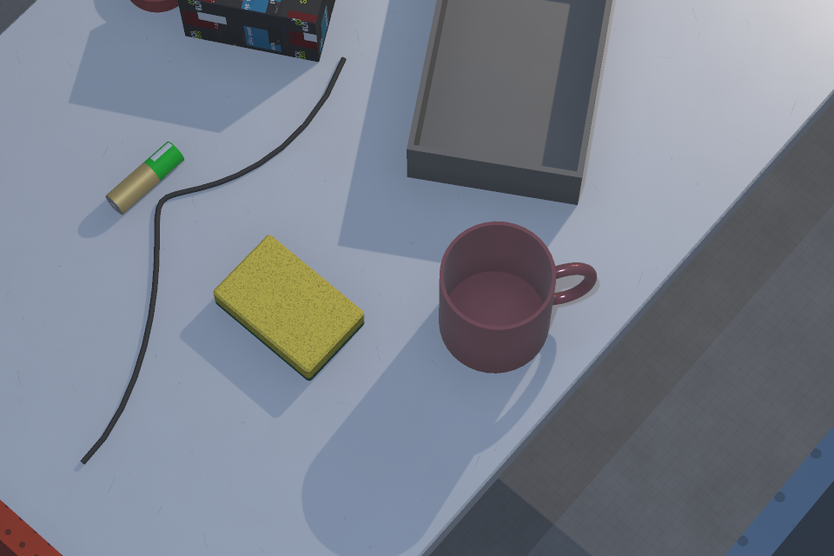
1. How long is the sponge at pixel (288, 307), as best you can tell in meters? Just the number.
0.11
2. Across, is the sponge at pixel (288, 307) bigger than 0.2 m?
No
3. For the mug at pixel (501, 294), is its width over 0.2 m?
No
